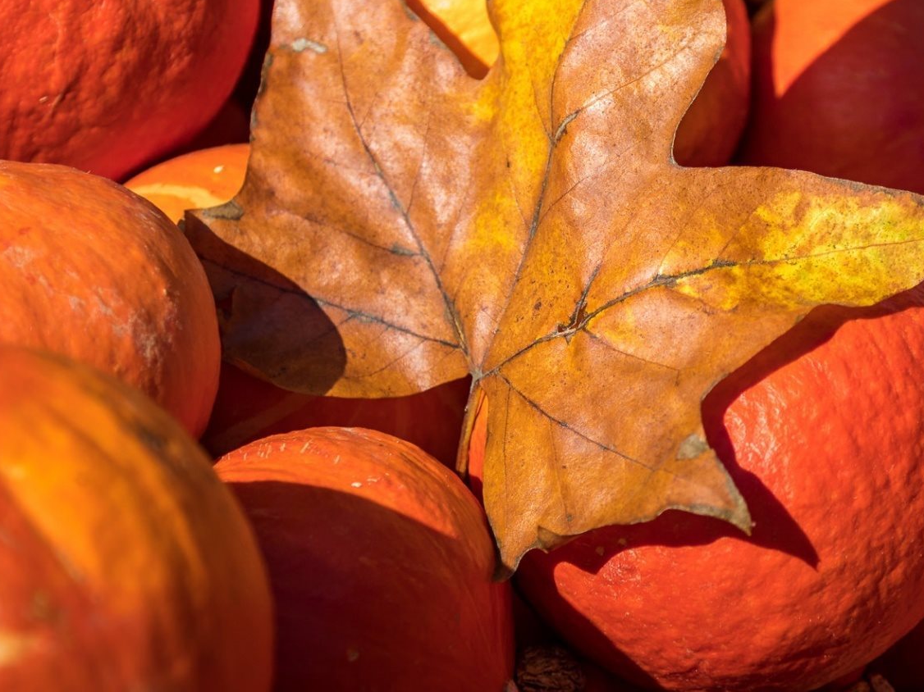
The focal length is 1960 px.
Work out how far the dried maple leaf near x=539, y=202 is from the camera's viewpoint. Around 62.6 centimeters
